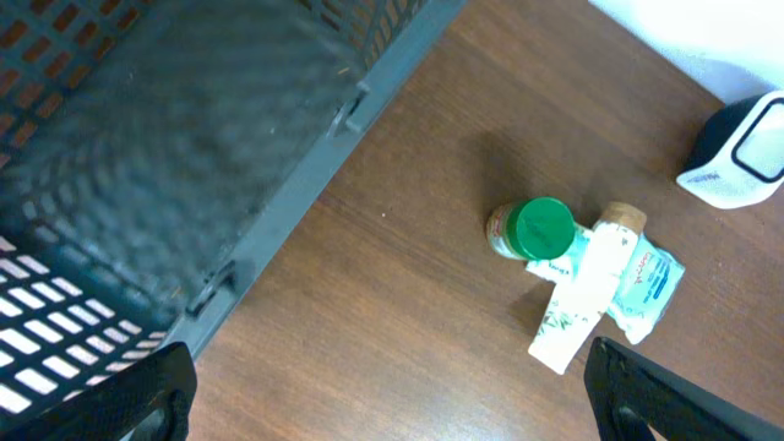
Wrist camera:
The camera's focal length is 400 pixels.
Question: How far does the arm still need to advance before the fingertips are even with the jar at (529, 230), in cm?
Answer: 28.9 cm in the pointing direction.

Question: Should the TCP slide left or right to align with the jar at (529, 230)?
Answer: It's right for the jar at (529, 230).

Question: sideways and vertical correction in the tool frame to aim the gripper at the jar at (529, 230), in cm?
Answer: Go 13.9 cm to the right and 11.5 cm down.

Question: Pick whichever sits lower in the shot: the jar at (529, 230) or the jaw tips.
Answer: The jaw tips are lower in the shot.

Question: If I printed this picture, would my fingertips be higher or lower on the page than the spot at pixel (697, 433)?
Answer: The fingertips are higher in the picture.

